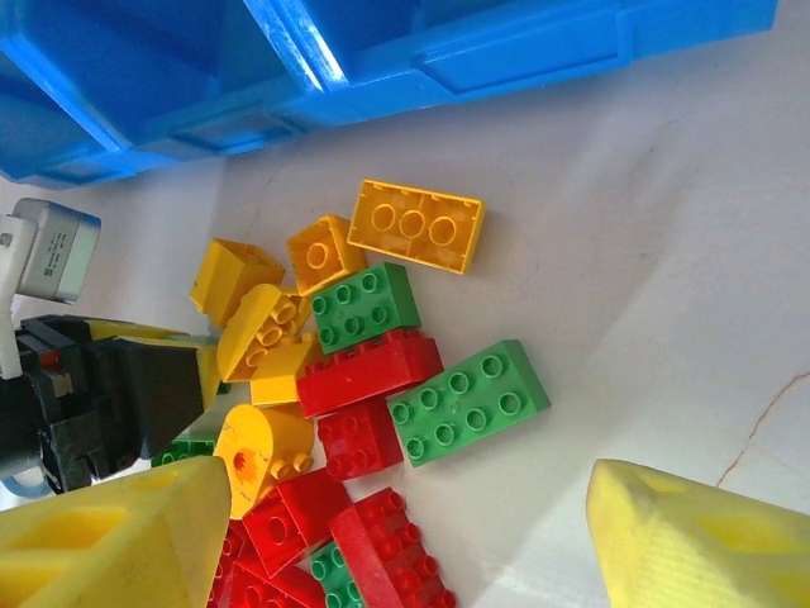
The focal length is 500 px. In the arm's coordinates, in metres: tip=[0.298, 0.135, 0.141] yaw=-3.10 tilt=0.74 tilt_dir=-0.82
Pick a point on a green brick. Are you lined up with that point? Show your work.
Green brick: pixel (490, 392)
Where the gripper would land if lowered vertically: (567, 406)
Error right in the picture ~ -0.027 m
Error up in the picture ~ 0.006 m
Picture right, in the arm's axes = (cos(yaw), sin(yaw)) = (cos(-3.10), sin(-3.10)) = (-0.999, -0.042)
Picture up, in the arm's axes = (-sin(yaw), cos(yaw)) = (0.042, -0.999)
Move = error right * picture right + error up * picture up = -0.027 * (-0.999, -0.042) + 0.006 * (0.042, -0.999) = (0.027, -0.005) m
Goal = tip + move = (0.298, 0.135) + (0.027, -0.005) = (0.325, 0.130) m
Distance to move = sqrt(0.027**2 + (-0.005)**2) = 0.027 m
Lined up (within 0.02 m)? 0.027 >= 0.02, so no
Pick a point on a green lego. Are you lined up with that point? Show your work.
Green lego: pixel (330, 570)
Where the gripper would land if lowered vertically: (567, 406)
Error right in the picture ~ -0.108 m
Error up in the picture ~ -0.084 m
Picture right, in the arm's axes = (cos(yaw), sin(yaw)) = (cos(-3.10), sin(-3.10)) = (-0.999, -0.042)
Picture up, in the arm's axes = (-sin(yaw), cos(yaw)) = (0.042, -0.999)
Move = error right * picture right + error up * picture up = -0.108 * (-0.999, -0.042) + (-0.084) * (0.042, -0.999) = (0.104, 0.088) m
Goal = tip + move = (0.298, 0.135) + (0.104, 0.088) = (0.402, 0.223) m
Distance to move = sqrt(0.104**2 + 0.088**2) = 0.136 m
Lined up (within 0.02 m)? 0.136 >= 0.02, so no
